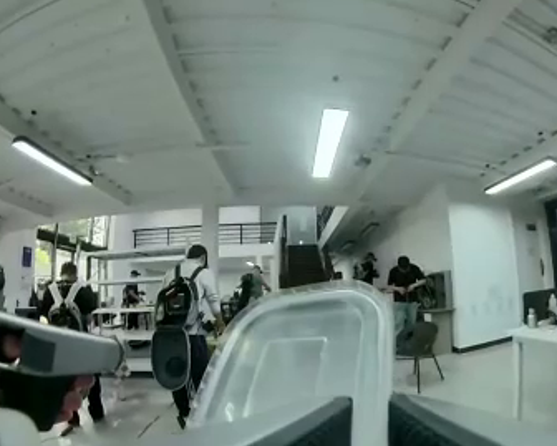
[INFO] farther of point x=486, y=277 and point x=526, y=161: Point x=486, y=277
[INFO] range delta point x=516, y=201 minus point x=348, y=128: 0.52 m
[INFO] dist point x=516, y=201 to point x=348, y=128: 3.50 m
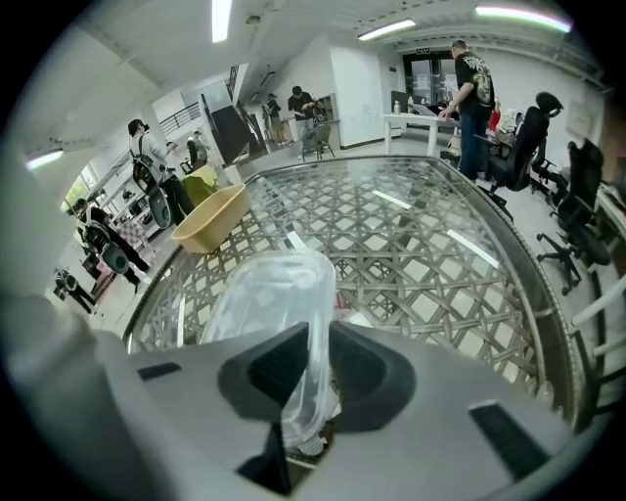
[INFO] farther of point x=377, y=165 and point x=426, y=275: Point x=377, y=165
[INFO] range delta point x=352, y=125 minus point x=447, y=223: 2.58 m
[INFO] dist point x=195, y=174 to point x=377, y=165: 2.17 m
